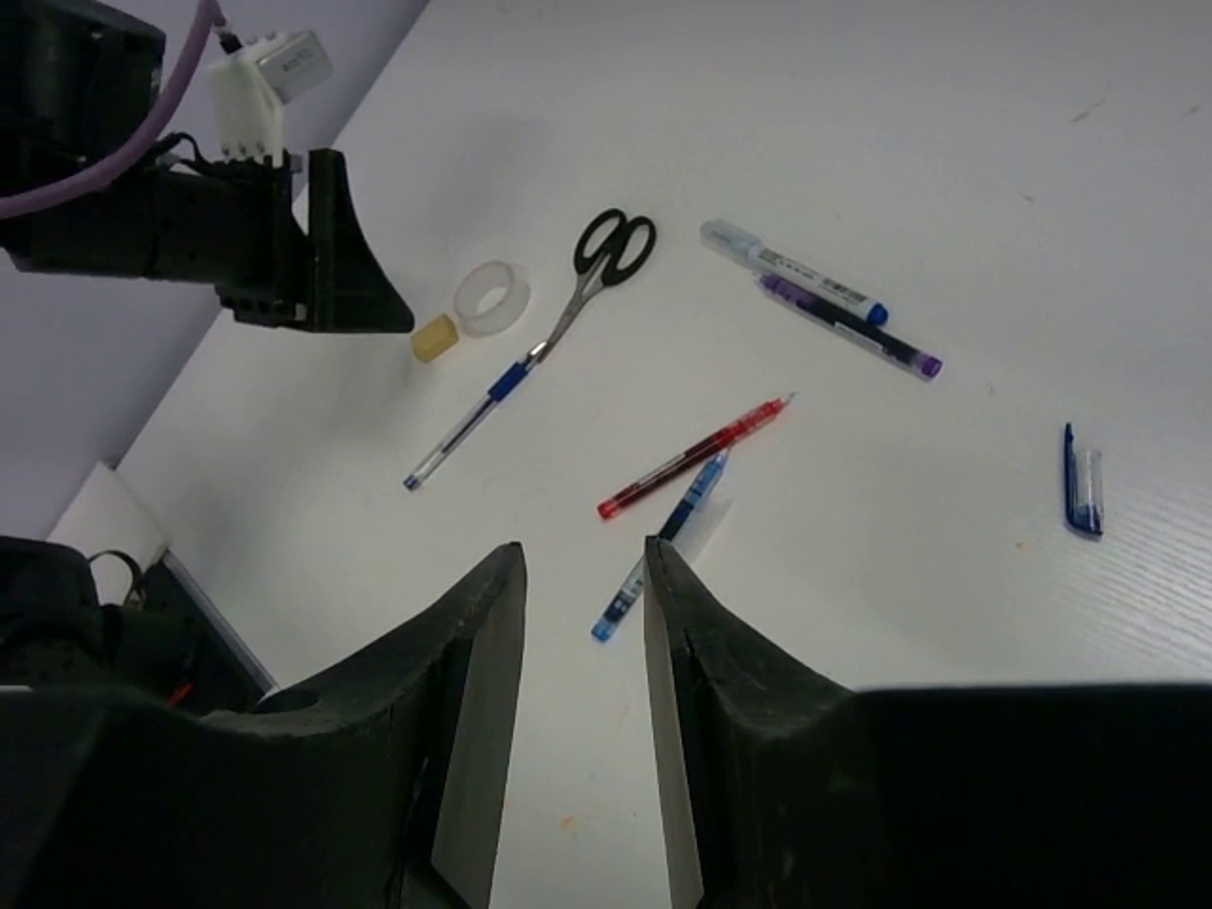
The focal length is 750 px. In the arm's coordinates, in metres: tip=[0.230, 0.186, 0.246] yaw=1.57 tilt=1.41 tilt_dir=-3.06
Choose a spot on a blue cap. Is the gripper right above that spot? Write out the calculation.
Blue cap: pixel (1082, 480)
Spot straight below the gripper: (845, 725)
Offset right in the image ≈ 0.114 m
Offset up in the image ≈ 0.085 m
Image right, in the arm's axes = (cos(yaw), sin(yaw)) = (cos(1.57), sin(1.57)) = (0.001, 1.000)
Image up, in the arm's axes = (-sin(yaw), cos(yaw)) = (-1.000, 0.001)
Move = offset right · image right + offset up · image up = 0.114 · (0.001, 1.000) + 0.085 · (-1.000, 0.001) = (-0.085, 0.114) m
New position = tip + move = (0.230, 0.186) + (-0.085, 0.114) = (0.145, 0.300) m
Distance to move = √((-0.085)² + 0.114²) = 0.142 m
Lined up (within 0.02 m)? 0.142 ≥ 0.02, so no
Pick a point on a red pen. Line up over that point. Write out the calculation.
Red pen: pixel (694, 457)
Spot straight below the gripper: (845, 725)
Offset right in the image ≈ -0.054 m
Offset up in the image ≈ 0.141 m
Image right, in the arm's axes = (cos(yaw), sin(yaw)) = (cos(1.57), sin(1.57)) = (0.001, 1.000)
Image up, in the arm's axes = (-sin(yaw), cos(yaw)) = (-1.000, 0.001)
Move = offset right · image right + offset up · image up = -0.054 · (0.001, 1.000) + 0.141 · (-1.000, 0.001) = (-0.141, -0.054) m
New position = tip + move = (0.230, 0.186) + (-0.141, -0.054) = (0.089, 0.132) m
Distance to move = √((-0.141)² + (-0.054)²) = 0.151 m
Lined up already (within 0.02 m)? 0.151 ≥ 0.02, so no
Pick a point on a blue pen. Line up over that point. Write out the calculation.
Blue pen: pixel (695, 495)
Spot straight below the gripper: (845, 725)
Offset right in the image ≈ -0.055 m
Offset up in the image ≈ 0.119 m
Image right, in the arm's axes = (cos(yaw), sin(yaw)) = (cos(1.57), sin(1.57)) = (0.001, 1.000)
Image up, in the arm's axes = (-sin(yaw), cos(yaw)) = (-1.000, 0.001)
Move = offset right · image right + offset up · image up = -0.055 · (0.001, 1.000) + 0.119 · (-1.000, 0.001) = (-0.119, -0.055) m
New position = tip + move = (0.230, 0.186) + (-0.119, -0.055) = (0.111, 0.131) m
Distance to move = √((-0.119)² + (-0.055)²) = 0.131 m
Lined up already (within 0.02 m)? 0.131 ≥ 0.02, so no
